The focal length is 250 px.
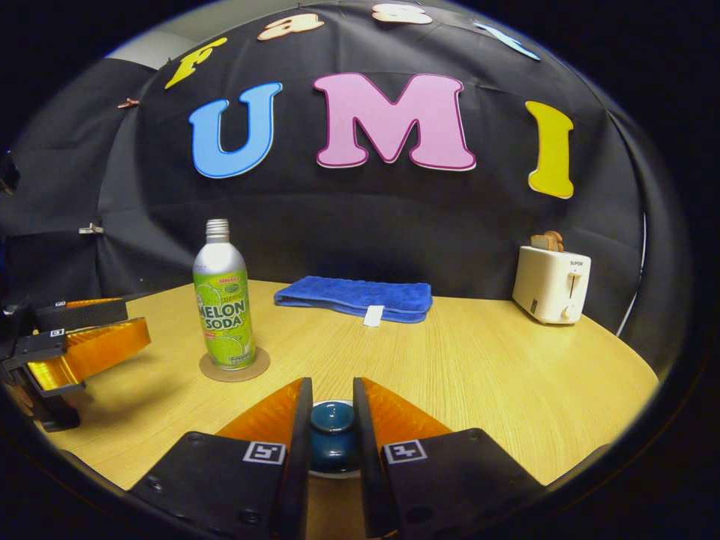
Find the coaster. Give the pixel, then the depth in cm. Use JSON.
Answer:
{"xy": [235, 375], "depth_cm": 23.7}

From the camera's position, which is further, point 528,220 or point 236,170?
point 236,170

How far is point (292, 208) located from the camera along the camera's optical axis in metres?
0.61

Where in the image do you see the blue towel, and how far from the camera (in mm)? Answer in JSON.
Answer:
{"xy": [353, 297], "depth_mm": 570}

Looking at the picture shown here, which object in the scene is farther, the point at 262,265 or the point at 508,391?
the point at 262,265

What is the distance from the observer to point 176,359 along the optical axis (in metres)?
0.24

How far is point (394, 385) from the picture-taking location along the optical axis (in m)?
0.25

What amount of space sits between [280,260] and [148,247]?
530mm

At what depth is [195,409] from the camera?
0.524 ft

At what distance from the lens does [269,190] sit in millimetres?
593

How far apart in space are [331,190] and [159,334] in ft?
1.75

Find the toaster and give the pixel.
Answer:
(552,283)

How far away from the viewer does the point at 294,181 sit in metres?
0.57

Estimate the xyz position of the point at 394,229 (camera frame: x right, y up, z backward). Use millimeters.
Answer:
(90, 117, -598)

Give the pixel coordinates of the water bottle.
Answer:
(225, 300)

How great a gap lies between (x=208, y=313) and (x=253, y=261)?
51.8 centimetres

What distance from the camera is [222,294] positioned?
227 mm

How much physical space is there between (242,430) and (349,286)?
1.935 ft

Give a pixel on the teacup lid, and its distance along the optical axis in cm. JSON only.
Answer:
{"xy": [331, 425], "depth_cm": 9.4}

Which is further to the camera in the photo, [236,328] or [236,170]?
[236,170]

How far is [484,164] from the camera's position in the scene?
481 millimetres

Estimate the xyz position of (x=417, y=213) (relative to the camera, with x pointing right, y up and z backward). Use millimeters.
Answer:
(145, 159, -572)
